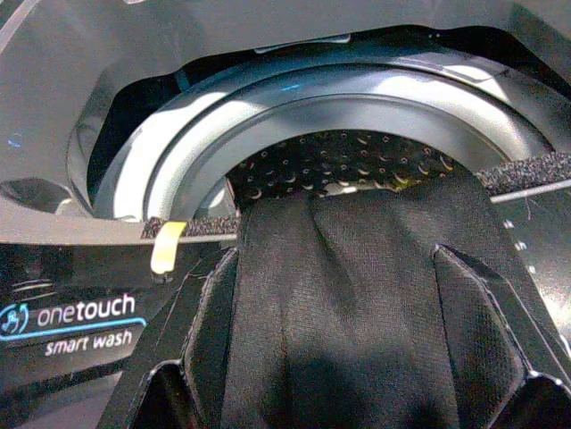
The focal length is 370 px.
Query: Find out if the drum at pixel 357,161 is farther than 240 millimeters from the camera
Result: Yes
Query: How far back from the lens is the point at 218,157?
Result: Approximately 445 millimeters
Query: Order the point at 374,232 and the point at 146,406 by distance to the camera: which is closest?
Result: The point at 146,406
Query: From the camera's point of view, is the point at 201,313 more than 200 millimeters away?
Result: No
